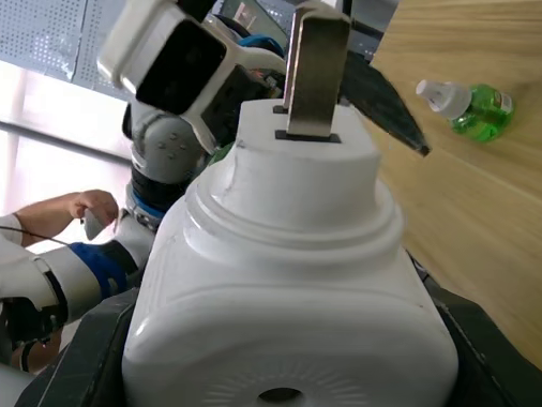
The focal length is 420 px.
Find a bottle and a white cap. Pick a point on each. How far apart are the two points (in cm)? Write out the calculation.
Bottle: pixel (478, 110), depth ≈ 35.5 cm
White cap: pixel (447, 98), depth ≈ 34.9 cm
Offset across the image ≈ 3.1 cm
Depth offset = 35.5 − 34.9 = 0.6 cm
Straight-line distance = √(offset across the image² + depth offset²) = √(3.1² + 0.6²) = 3.2 cm
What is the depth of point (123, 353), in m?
0.067
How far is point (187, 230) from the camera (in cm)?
7.3
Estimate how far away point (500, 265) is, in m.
0.328
